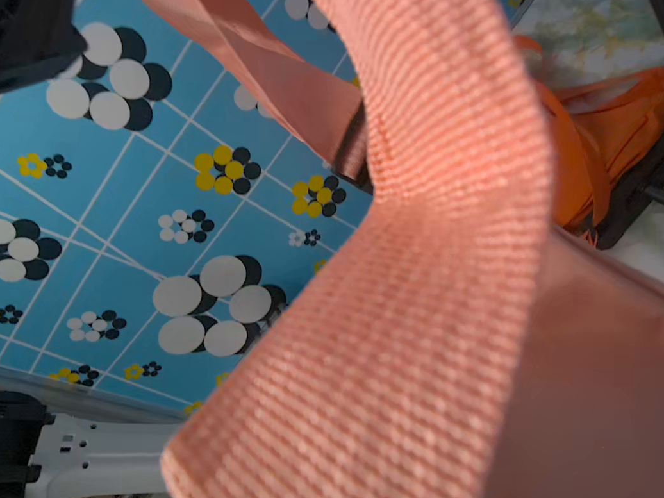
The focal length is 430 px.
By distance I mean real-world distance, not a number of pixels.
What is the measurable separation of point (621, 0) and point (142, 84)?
625 mm

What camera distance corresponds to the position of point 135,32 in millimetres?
543

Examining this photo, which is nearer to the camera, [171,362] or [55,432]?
[55,432]

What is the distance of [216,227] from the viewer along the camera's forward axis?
0.705 metres

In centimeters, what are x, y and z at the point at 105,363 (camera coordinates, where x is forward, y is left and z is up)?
(74.0, 38.7, -18.0)

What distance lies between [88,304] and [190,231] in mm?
193

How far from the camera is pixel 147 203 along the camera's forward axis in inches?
25.43

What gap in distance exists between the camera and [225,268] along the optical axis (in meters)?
0.746

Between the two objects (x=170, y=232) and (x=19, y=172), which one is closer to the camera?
(x=19, y=172)

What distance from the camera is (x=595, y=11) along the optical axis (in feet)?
1.797

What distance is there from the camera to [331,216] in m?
0.777

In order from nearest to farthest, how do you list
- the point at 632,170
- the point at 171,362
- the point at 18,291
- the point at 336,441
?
the point at 336,441, the point at 632,170, the point at 18,291, the point at 171,362

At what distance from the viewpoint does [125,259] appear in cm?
67.2

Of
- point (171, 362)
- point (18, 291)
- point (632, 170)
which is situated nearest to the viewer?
point (632, 170)

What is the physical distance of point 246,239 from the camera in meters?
0.735

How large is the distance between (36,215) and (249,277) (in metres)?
0.331

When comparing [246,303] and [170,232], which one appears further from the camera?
[246,303]

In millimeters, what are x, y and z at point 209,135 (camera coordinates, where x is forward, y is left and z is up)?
(637, 182, 161)

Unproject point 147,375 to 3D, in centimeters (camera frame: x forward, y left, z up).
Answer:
(78.3, 33.2, -21.1)

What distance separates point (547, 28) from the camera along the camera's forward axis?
59.2 cm

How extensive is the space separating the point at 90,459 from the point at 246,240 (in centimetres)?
38.4

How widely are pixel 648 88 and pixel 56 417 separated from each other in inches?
27.04

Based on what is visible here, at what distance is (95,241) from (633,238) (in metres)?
0.683
